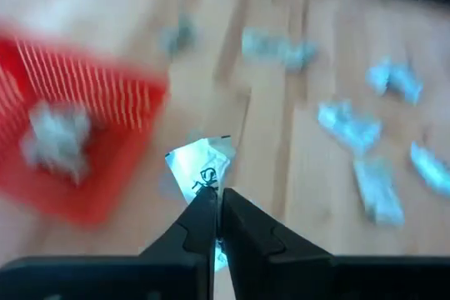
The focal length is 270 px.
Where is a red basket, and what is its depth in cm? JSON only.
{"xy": [14, 72], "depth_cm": 22.8}
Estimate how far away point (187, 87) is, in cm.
26.8
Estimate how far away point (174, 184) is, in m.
0.213
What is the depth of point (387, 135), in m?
0.259
